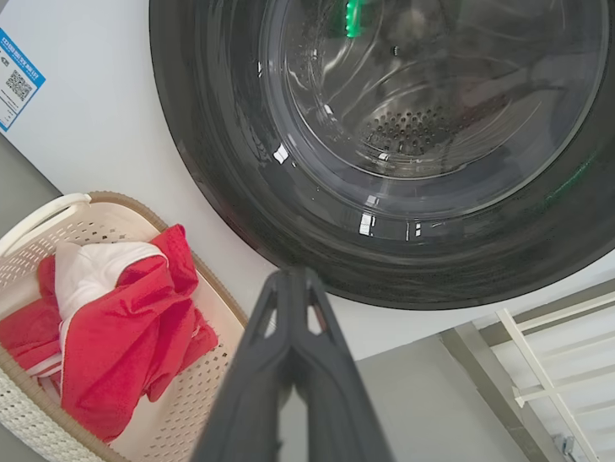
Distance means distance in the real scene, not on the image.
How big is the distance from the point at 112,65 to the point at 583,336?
5.648ft

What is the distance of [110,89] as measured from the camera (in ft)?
1.357

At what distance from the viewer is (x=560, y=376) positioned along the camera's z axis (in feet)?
5.250

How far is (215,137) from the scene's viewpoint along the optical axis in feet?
1.266

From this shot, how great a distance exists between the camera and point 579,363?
1.549 m

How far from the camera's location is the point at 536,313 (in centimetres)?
145.4

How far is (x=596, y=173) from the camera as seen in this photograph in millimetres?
348

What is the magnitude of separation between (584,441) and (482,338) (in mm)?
581

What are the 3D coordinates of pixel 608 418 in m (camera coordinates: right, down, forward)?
(1.141, 0.711, 1.573)

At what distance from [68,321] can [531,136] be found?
0.439m

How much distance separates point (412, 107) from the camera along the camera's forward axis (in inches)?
15.31

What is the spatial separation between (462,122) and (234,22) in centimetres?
22.5

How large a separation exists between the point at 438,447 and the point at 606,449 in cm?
105.3

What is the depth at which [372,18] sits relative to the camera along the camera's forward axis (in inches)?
13.92

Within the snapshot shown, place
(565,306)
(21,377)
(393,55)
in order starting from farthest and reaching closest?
(565,306)
(393,55)
(21,377)

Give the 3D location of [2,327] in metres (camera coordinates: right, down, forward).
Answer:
(-0.289, 0.092, 0.389)

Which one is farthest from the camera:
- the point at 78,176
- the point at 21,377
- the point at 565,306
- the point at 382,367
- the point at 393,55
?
the point at 565,306

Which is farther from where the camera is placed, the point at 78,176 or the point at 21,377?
the point at 78,176

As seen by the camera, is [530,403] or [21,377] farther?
[530,403]

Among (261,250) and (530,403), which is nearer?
(261,250)

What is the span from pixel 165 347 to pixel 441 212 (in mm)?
293

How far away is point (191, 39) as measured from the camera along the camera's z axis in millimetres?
344

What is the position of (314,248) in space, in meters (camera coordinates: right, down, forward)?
(0.008, 0.019, 0.430)
